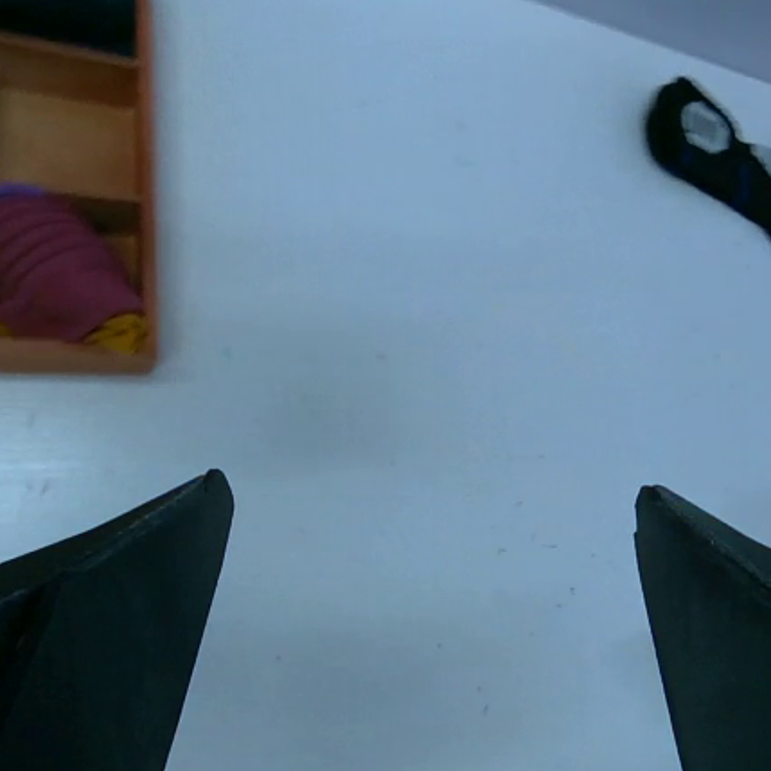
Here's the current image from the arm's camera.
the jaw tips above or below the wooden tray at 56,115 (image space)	Below
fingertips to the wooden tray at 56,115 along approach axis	32.0 cm
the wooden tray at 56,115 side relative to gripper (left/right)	Left
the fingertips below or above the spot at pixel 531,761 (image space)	Above
